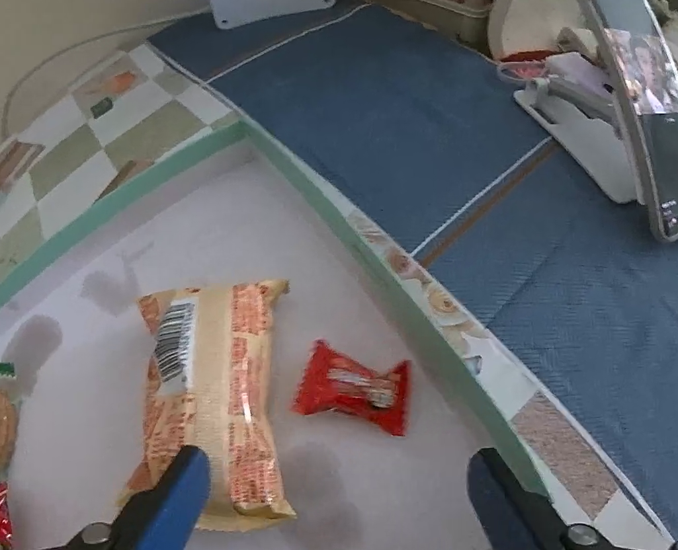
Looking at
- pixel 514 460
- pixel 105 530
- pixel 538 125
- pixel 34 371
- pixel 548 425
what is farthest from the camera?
pixel 538 125

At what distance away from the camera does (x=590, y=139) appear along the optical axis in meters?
0.231

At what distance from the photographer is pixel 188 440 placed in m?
0.117

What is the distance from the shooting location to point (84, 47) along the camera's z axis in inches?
12.46

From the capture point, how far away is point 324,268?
18.8cm

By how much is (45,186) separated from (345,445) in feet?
0.949

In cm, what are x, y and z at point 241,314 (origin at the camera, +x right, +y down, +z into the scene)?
(-3.6, 1.4, 14.7)

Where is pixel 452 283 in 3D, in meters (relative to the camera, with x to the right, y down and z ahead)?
(0.053, 0.003, 0.184)

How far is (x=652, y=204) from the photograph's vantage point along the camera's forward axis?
17.6 centimetres

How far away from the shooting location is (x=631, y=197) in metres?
0.204

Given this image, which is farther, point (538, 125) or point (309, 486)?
point (538, 125)

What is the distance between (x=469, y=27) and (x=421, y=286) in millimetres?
309

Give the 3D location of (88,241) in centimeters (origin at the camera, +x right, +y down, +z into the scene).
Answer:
(-14.0, -2.4, 19.7)

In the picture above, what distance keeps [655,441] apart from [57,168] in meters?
0.426

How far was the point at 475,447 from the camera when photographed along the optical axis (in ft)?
0.468

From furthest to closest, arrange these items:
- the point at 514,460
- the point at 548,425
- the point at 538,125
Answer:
the point at 538,125
the point at 548,425
the point at 514,460

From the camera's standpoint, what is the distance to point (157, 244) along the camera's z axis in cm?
20.5

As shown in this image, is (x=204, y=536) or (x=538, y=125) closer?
(x=204, y=536)

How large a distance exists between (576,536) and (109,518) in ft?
0.588

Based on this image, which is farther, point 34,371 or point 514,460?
point 34,371

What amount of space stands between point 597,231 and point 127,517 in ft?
0.798

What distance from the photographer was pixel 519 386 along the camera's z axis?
0.157 m

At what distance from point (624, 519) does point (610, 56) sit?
0.232m
